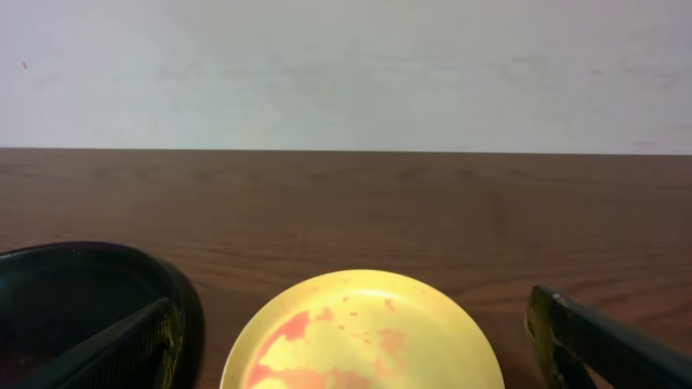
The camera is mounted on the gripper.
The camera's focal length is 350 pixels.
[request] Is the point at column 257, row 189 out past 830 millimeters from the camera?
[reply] no
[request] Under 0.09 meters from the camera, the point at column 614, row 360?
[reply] yes
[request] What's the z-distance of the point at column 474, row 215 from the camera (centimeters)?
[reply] 43.4 centimeters
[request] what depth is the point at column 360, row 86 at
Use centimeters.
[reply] 55.9 centimeters
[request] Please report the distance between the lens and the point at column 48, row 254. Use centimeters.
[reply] 38.6 centimeters
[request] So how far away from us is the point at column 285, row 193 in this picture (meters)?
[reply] 0.503 meters
